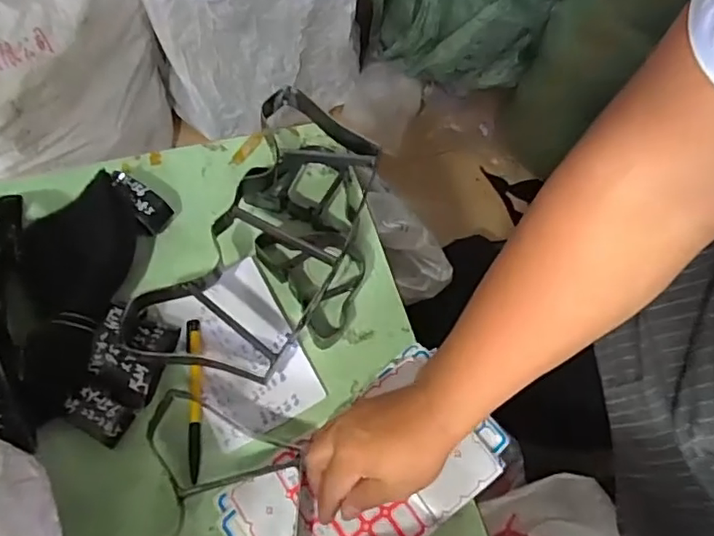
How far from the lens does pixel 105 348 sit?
492mm

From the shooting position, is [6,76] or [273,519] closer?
[273,519]

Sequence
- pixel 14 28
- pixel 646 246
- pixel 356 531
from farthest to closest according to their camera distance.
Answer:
pixel 14 28
pixel 356 531
pixel 646 246

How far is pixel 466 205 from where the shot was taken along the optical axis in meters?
1.530

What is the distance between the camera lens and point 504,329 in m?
0.381

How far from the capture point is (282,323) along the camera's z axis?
550 mm

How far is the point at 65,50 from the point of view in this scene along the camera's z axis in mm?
1022

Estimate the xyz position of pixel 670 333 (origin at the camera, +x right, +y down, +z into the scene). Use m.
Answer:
(0.261, 0.052, 0.509)

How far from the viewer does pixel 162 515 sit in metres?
0.482

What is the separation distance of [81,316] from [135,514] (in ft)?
0.559

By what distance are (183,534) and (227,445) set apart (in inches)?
2.92

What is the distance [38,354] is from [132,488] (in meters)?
0.140

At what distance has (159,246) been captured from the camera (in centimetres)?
56.7

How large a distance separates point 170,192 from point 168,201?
0.041ft

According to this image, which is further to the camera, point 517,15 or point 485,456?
point 517,15

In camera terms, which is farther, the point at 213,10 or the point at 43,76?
the point at 213,10

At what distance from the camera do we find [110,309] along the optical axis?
0.508 metres

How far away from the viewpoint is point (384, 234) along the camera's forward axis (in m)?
1.150

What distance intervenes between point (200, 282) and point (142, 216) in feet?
0.351

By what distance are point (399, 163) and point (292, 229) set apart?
0.968 meters

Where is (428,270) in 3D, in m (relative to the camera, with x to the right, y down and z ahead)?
(0.137, 0.002, 1.146)

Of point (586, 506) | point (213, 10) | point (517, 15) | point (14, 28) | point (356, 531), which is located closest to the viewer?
point (356, 531)

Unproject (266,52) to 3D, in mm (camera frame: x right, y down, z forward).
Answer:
(-222, -521, 1331)
